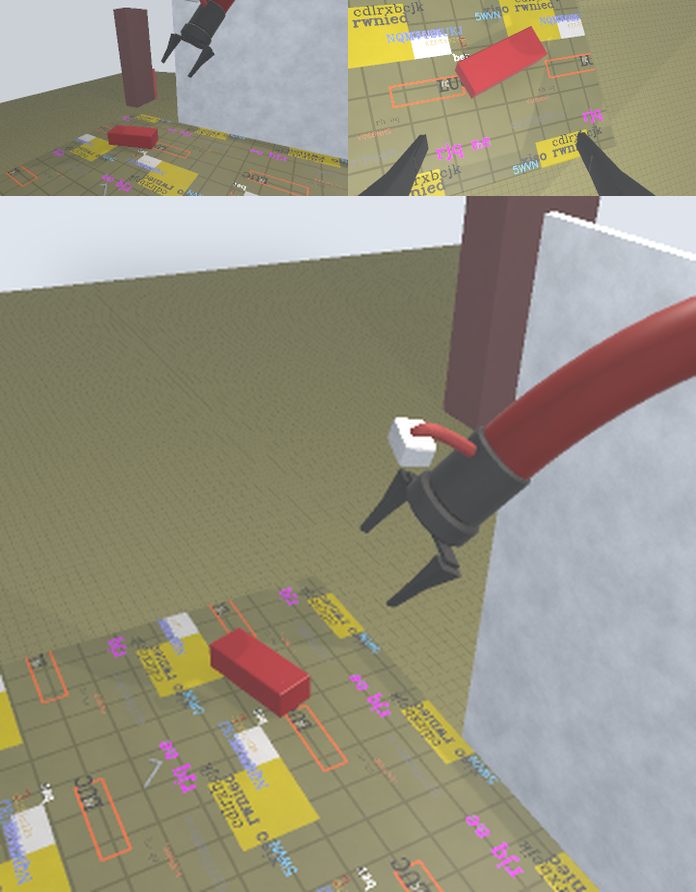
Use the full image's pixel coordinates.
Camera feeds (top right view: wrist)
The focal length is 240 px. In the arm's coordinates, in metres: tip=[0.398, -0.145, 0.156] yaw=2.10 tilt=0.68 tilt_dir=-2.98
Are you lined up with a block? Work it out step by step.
Block: at (500, 61)
Spot straight below the gripper: (463, 145)
Offset right in the picture: about 0.044 m
Offset up in the picture: about 0.115 m
Picture right, in the arm's axes = (cos(yaw), sin(yaw)) = (cos(2.10), sin(2.10)) = (-0.505, 0.863)
Picture up, in the arm's axes = (-sin(yaw), cos(yaw)) = (-0.863, -0.505)
Move = offset right * picture right + offset up * picture up = 0.044 * (-0.505, 0.863) + 0.115 * (-0.863, -0.505) = (-0.121, -0.020) m
Goal = tip + move = (0.398, -0.145) + (-0.121, -0.020) = (0.277, -0.165) m
Length of the move = sqrt((-0.121)^2 + (-0.020)^2) = 0.123 m
Lined up (within 0.02 m)? 0.123 >= 0.02, so no
